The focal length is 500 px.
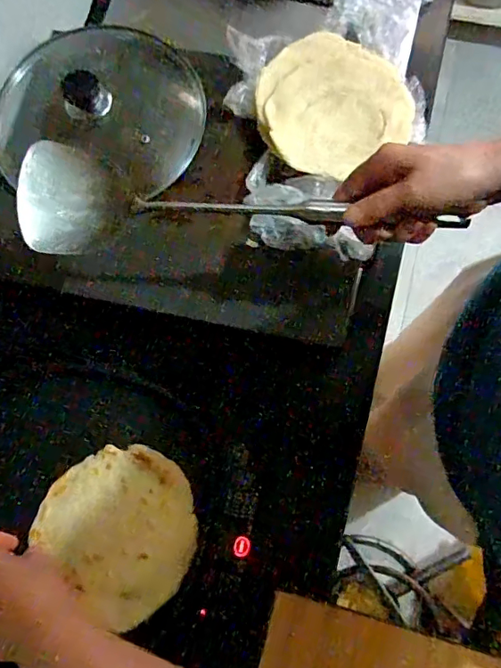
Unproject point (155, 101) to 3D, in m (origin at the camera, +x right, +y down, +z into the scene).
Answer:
(-0.116, -0.284, 0.606)

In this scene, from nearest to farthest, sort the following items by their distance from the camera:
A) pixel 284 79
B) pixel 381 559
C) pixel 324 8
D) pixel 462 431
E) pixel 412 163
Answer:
1. pixel 412 163
2. pixel 462 431
3. pixel 284 79
4. pixel 324 8
5. pixel 381 559

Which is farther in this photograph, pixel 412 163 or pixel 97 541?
pixel 97 541

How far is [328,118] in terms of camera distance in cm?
56.6

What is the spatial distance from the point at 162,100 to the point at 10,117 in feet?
0.579

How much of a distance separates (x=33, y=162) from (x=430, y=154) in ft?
1.076

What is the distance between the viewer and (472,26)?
149.5 centimetres

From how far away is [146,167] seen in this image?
1.918 ft

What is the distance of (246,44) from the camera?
1.851 ft

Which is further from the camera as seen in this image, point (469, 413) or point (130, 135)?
point (130, 135)

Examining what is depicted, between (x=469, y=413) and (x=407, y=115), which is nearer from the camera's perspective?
(x=469, y=413)

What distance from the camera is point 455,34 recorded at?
151.5cm

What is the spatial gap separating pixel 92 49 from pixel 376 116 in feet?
1.189

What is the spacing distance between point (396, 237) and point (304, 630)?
0.401m

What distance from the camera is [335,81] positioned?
1.893 ft

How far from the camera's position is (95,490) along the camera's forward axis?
20.67 inches

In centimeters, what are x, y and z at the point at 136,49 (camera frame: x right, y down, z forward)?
(-14.2, -35.6, 61.9)

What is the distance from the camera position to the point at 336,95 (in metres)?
0.576

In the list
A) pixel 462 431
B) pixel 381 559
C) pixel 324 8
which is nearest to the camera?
pixel 462 431

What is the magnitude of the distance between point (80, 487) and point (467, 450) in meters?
0.392

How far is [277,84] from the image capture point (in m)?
0.577

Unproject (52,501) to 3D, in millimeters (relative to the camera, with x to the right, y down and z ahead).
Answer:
(-214, 181, 534)

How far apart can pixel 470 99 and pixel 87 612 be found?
1.835 metres
